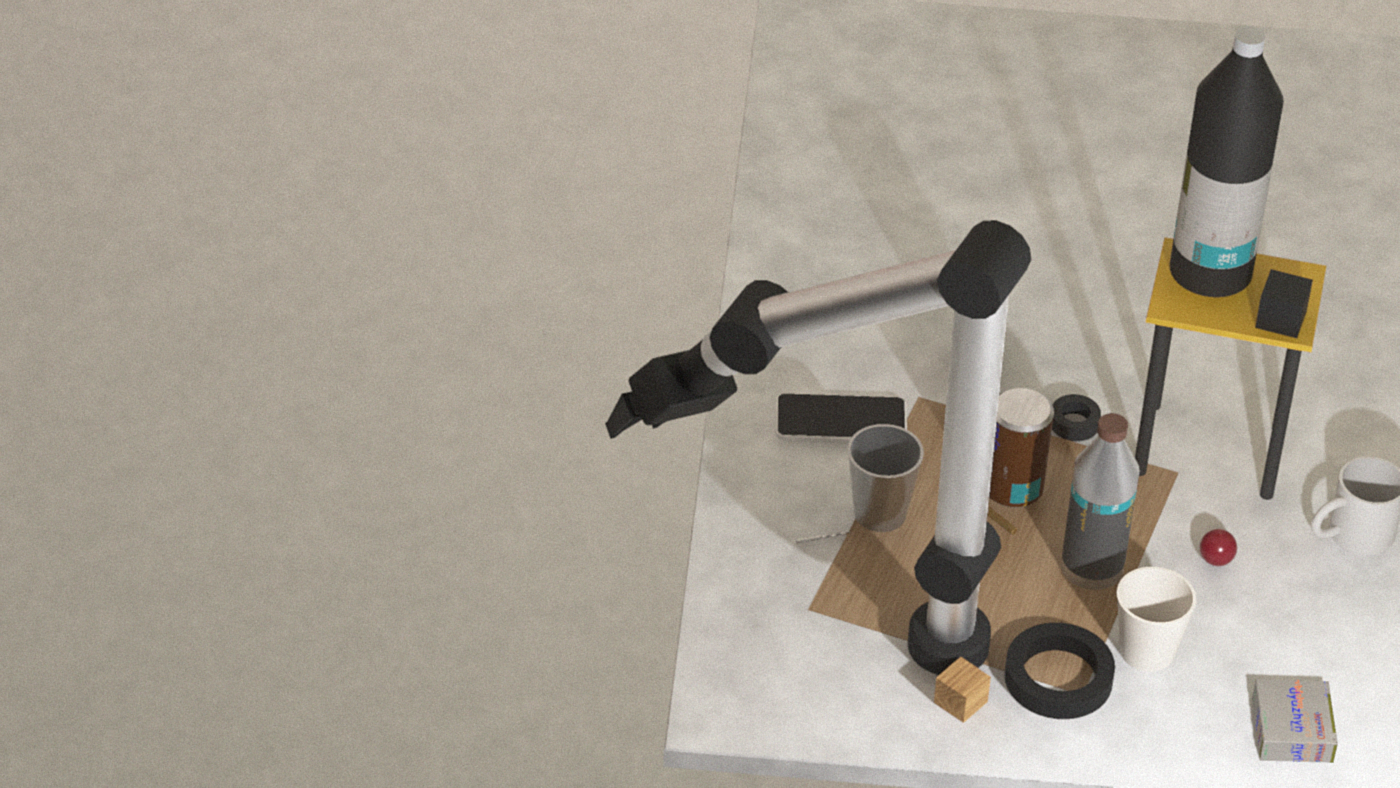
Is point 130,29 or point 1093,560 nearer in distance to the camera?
point 1093,560

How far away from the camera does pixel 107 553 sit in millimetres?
4872

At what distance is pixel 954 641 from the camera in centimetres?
354.3

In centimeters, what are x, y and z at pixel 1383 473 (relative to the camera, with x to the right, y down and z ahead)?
(72.6, 8.4, 370.1)

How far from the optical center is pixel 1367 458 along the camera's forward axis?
369.2cm

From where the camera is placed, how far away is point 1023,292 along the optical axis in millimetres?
3983

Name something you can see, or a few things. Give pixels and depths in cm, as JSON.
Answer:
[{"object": "block", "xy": [962, 689], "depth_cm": 349.5}, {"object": "ball", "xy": [1218, 547], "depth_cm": 365.2}]

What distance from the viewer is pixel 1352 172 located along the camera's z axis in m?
4.150

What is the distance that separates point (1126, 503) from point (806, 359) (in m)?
0.478

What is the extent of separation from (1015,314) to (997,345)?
27.31 inches

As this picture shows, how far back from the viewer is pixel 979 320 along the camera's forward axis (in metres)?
3.238

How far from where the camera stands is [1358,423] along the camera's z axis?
3.841 m

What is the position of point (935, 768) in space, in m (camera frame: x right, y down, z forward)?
(0.235, 0.373, 3.471)

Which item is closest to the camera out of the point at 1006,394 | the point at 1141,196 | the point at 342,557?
the point at 1006,394

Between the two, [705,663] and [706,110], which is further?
[706,110]

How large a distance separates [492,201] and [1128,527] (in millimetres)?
2028

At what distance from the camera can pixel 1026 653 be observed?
140.21 inches

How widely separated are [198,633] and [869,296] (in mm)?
1769
